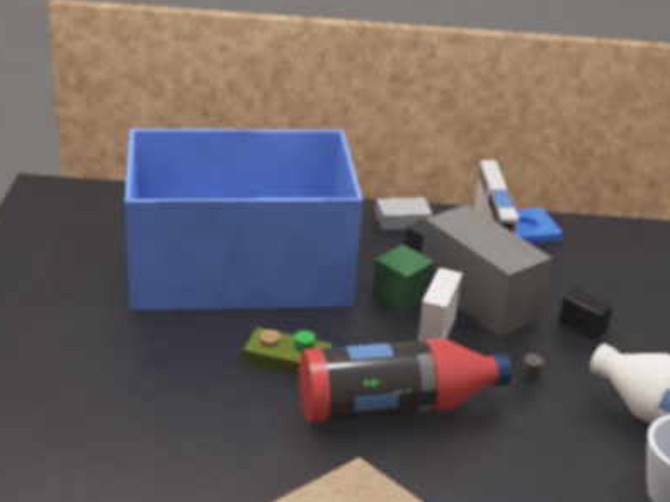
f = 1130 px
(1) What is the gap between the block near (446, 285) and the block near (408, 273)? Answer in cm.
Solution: 2
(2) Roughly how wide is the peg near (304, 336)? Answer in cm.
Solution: 2
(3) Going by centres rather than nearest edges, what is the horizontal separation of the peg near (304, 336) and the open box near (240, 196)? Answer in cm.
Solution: 18
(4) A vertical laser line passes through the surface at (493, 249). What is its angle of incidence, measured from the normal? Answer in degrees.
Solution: 0
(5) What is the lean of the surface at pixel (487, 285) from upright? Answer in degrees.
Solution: 0
